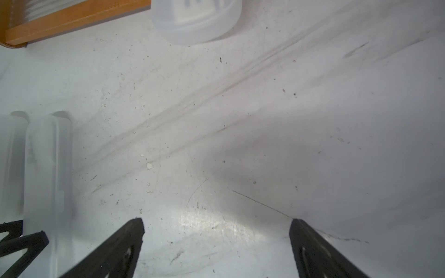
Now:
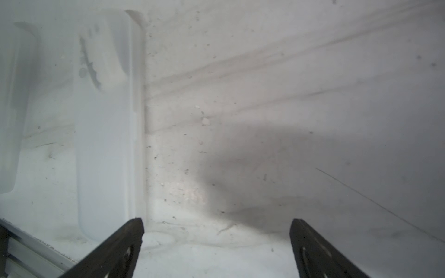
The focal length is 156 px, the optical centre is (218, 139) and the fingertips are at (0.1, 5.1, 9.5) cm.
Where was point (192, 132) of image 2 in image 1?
[141, 177]
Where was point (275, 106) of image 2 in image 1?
[195, 145]
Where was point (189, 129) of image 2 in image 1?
[138, 175]
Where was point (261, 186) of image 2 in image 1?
[196, 214]
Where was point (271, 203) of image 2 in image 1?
[206, 228]
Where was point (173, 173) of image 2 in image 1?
[131, 214]
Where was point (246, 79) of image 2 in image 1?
[172, 127]
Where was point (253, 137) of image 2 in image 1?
[184, 173]
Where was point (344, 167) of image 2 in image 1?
[252, 186]
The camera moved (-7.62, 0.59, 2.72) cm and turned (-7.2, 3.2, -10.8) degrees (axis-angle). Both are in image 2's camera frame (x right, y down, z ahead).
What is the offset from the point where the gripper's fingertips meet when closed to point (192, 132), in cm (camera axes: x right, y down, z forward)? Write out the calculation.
In image 1: (141, 177)
Lens distortion: small
Without the rotation = (141, 177) rotated by (7.2, -3.2, 10.8) degrees = (127, 142)
Disparity in x = 127 − 192 = -65 px
Pixels from centre = 127 − 218 = -91 px
Depth = (focal length × move right − pixels from centre × move ahead) / disparity = (156 × (-7.62) − (-91) × 2.72) / (-65) = (-1188.72 − (-247.52)) / (-65) = -941.2 / (-65) = 14.5 cm
Right of the camera ≈ -2.4 cm
Down from the camera ≈ -0.5 cm
Offset = (right, down, depth) − fingertips = (-2.4, -0.5, 14.5) − (0.1, 5.1, 9.5) = (-2.5, -5.6, 5.0) cm
Between the fingers? no
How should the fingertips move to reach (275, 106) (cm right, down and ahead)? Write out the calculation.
In image 1: (195, 145)
Lens distortion: small
Without the rotation = (195, 145) rotated by (7.2, -3.2, 10.8) degrees = (187, 120)
Disparity in x = 187 − 275 = -88 px
Pixels from centre = 187 − 218 = -31 px
Depth = (focal length × move right − pixels from centre × move ahead) / disparity = (156 × (-7.62) − (-31) × 2.72) / (-88) = (-1188.72 − (-84.32)) / (-88) = -1104.4 / (-88) = 12.6 cm
Right of the camera ≈ 4.6 cm
Down from the camera ≈ -2.4 cm
Offset = (right, down, depth) − fingertips = (4.6, -2.4, 12.6) − (0.1, 5.1, 9.5) = (4.5, -7.5, 3.1) cm
Between the fingers? no
